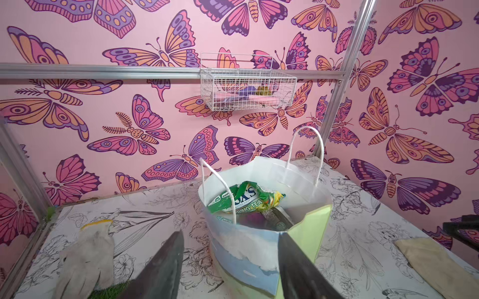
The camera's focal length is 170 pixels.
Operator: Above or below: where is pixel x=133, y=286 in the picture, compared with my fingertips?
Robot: Below
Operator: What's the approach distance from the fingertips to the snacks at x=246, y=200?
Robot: About 19.4 cm
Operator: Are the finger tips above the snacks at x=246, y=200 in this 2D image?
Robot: No
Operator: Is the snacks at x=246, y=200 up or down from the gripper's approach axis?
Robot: Down
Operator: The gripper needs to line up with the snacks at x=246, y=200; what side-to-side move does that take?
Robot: Right 3.0 cm
